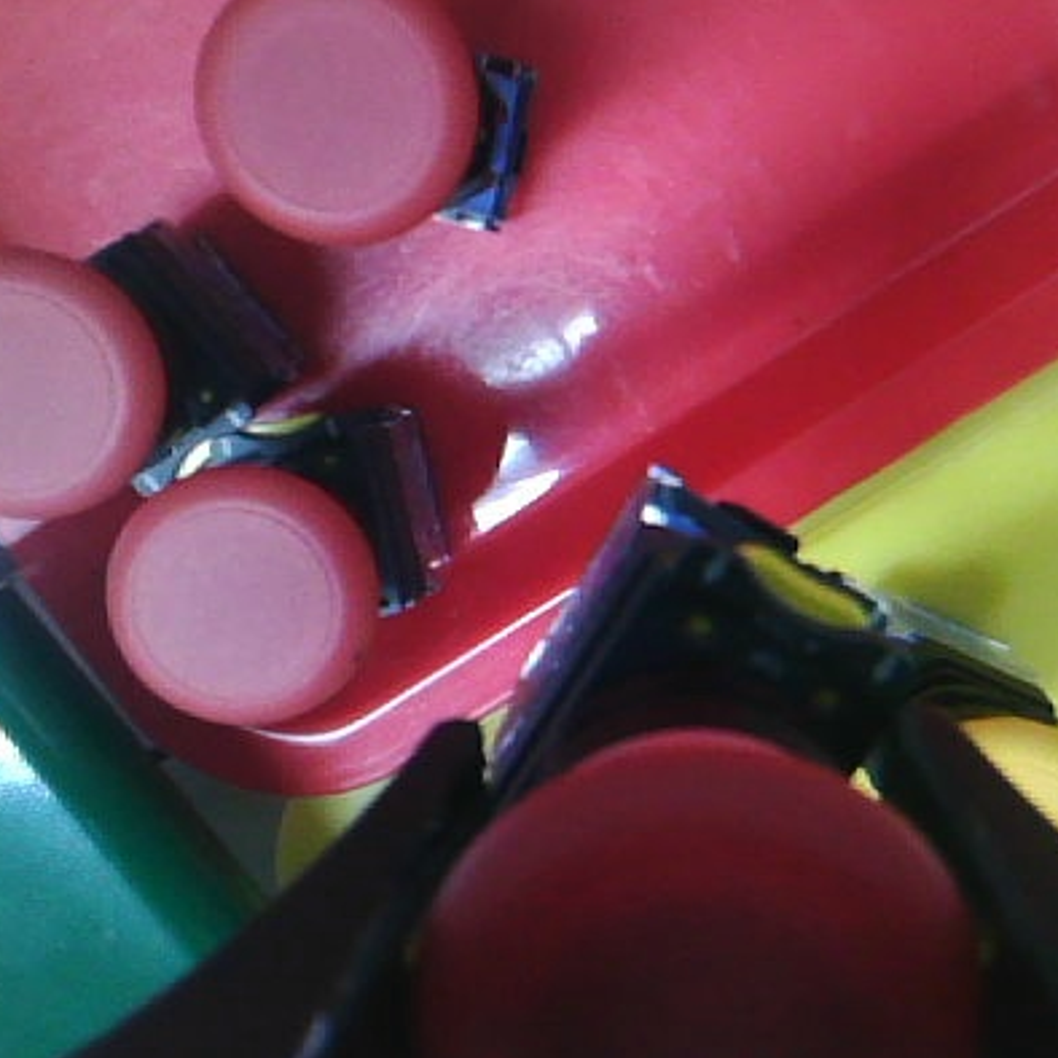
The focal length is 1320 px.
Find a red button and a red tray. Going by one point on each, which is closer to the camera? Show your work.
Red button: pixel (25, 369), depth ~ 18.7 cm
Red tray: pixel (890, 114), depth ~ 25.5 cm
Compare the depths: 18.7 < 25.5
Answer: red button
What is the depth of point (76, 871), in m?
0.207
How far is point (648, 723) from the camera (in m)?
0.092
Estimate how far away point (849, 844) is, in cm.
7.7
